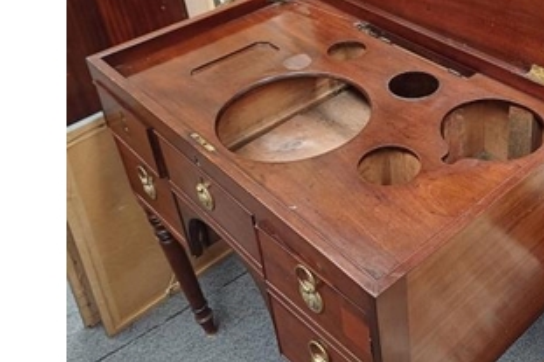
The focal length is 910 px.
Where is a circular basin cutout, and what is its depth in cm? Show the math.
Pixel: (292, 118)
Edge pixels: (217, 132), (369, 105)
Size in pixels = sqrt((369 - 217)^2 + (132 - 105)^2) = 154 px
Real size ≈ 30.8 cm
Distance from the camera = focal length * real size / size in pixels = 910 * 30.8 / 154 = 182.0 cm
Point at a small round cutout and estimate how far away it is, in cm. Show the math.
Pixel: (413, 84)
Edge pixels: (390, 86), (439, 83)
Size in pixels = sqrt((439 - 390)^2 + (86 - 83)^2) = 49 px
Real size ≈ 9.5 cm
Distance from the camera = focal length * real size / size in pixels = 910 * 9.5 / 49 = 176.4 cm
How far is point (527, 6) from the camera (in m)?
1.629
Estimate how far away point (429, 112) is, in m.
1.632
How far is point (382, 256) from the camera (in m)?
1.362
